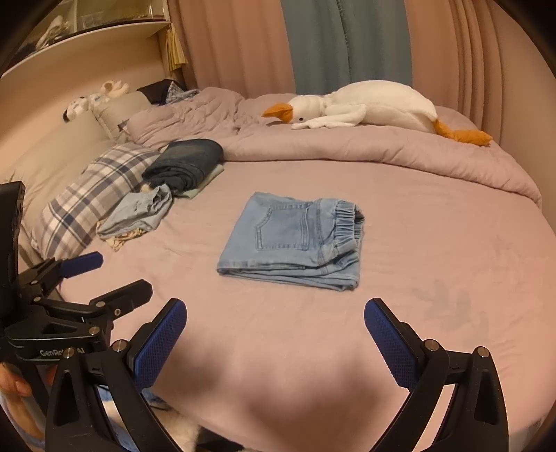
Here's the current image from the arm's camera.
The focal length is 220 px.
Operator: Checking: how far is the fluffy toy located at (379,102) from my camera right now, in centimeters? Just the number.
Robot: 58.2
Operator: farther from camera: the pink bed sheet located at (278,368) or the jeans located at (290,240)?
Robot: jeans
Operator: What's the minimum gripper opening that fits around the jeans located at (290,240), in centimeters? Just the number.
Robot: 22.2
